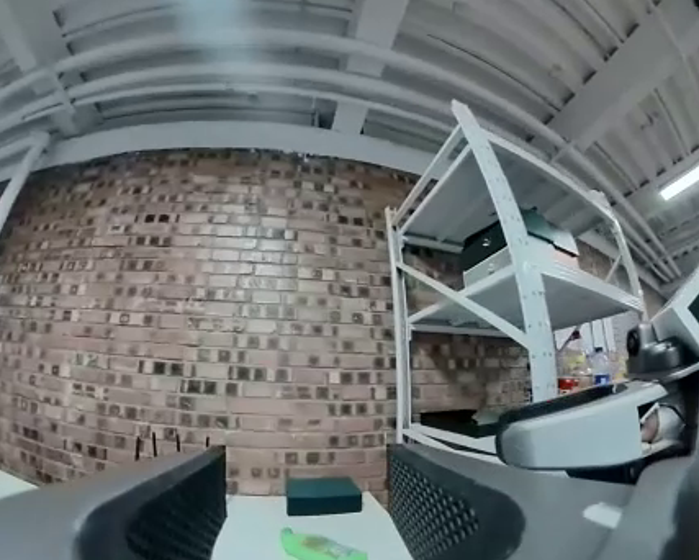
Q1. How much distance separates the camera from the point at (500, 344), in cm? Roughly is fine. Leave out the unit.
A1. 118

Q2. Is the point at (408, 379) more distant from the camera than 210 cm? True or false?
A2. false

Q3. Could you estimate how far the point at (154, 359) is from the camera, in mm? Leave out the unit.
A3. 696

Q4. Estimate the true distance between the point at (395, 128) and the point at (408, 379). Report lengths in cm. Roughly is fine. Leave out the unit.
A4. 173

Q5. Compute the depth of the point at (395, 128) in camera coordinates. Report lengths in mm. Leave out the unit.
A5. 1764

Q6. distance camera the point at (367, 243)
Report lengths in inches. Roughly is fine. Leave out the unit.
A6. 46

